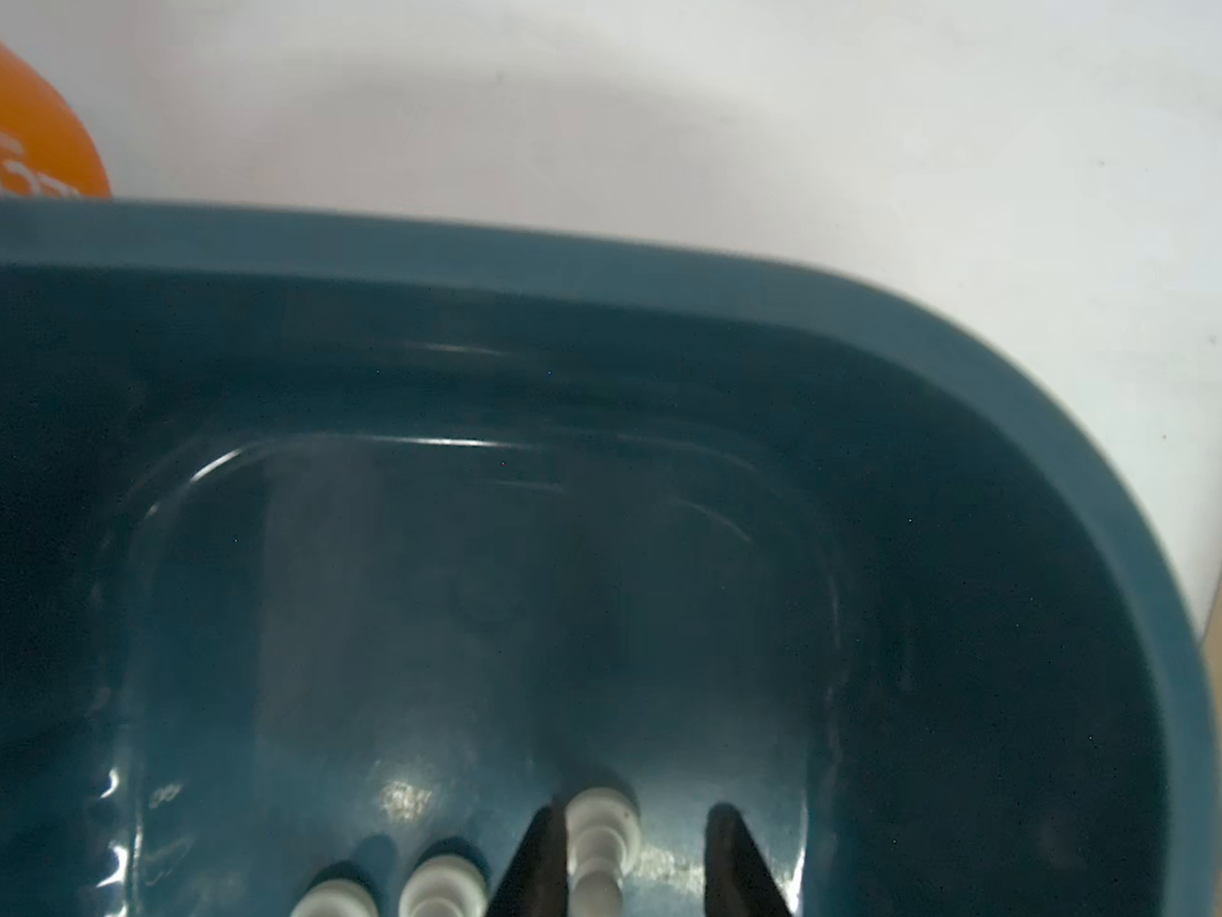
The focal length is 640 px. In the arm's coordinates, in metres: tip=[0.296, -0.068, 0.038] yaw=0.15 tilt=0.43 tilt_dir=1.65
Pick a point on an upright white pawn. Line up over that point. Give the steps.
Upright white pawn: pixel (603, 855)
Where the gripper would land: (629, 759)
Error right in the picture ≈ -0.005 m
Error up in the picture ≈ -0.014 m
Picture right, in the arm's axes = (cos(yaw), sin(yaw)) = (cos(0.15), sin(0.15)) = (0.989, 0.149)
Picture up, in the arm's axes = (-sin(yaw), cos(yaw)) = (-0.149, 0.989)
Move = error right · picture right + error up · picture up = -0.005 · (0.989, 0.149) + (-0.014) · (-0.149, 0.989) = (-0.003, -0.015) m
Target = tip + move = (0.296, -0.068) + (-0.003, -0.015) = (0.293, -0.083) m
Length of the move = √((-0.003)² + (-0.015)²) = 0.015 m
Lined up to begin with (within 0.02 m)? 0.015 < 0.02, so yes
